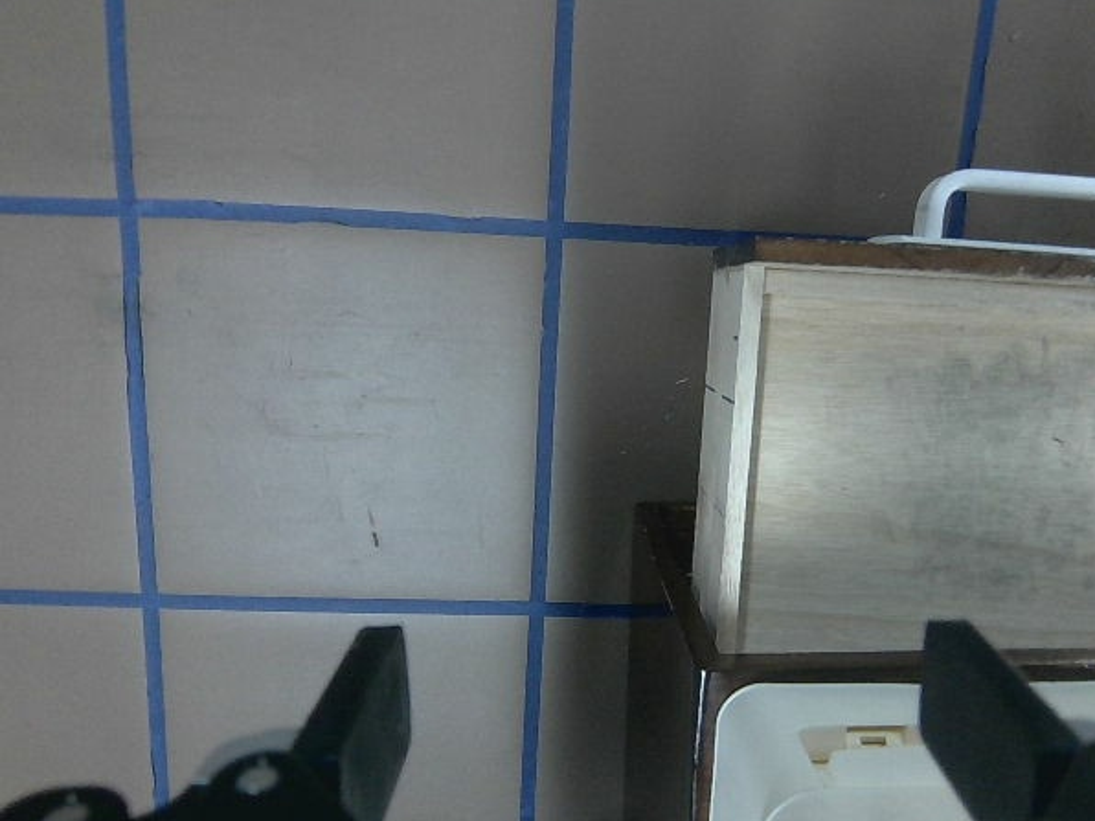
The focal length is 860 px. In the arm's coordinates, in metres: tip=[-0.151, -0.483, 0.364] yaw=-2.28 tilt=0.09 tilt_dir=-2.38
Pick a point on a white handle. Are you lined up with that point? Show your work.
White handle: at (965, 180)
Spot straight below the gripper: (582, 357)
Error right in the picture ≈ 0.155 m
Error up in the picture ≈ 0.092 m
Picture right, in the arm's axes = (cos(yaw), sin(yaw)) = (cos(-2.28), sin(-2.28)) = (-0.651, -0.759)
Picture up, in the arm's axes = (-sin(yaw), cos(yaw)) = (0.759, -0.651)
Move = error right × picture right + error up × picture up = 0.155 × (-0.651, -0.759) + 0.092 × (0.759, -0.651) = (-0.031, -0.178) m
New position = tip + move = (-0.151, -0.483) + (-0.031, -0.178) = (-0.182, -0.661) m
Distance to move = √((-0.031)² + (-0.178)²) = 0.181 m
Lined up (within 0.02 m)? 0.181 ≥ 0.02, so no
